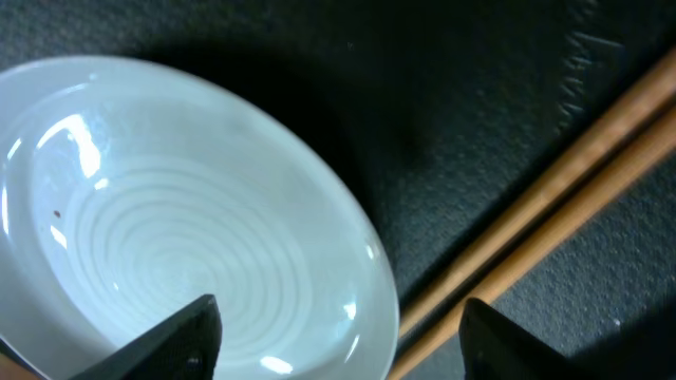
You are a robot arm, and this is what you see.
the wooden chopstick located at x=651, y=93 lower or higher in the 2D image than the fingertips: Higher.
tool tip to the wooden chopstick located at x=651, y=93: 11cm.
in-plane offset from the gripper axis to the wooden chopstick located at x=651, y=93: Right 9cm, then up 6cm.
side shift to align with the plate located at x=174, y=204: Left 7cm.
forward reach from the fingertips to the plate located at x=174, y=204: 5cm.
